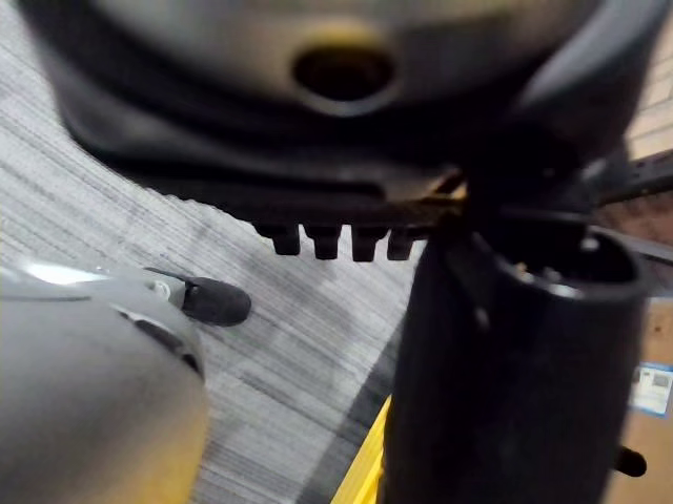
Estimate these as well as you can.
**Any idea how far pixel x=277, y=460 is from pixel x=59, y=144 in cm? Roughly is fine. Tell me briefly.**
Estimated: 65 cm.

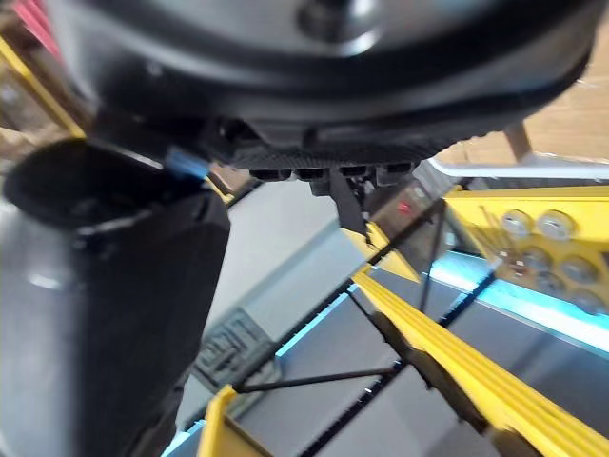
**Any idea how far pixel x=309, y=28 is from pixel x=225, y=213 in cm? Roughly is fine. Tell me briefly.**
Estimated: 5 cm.

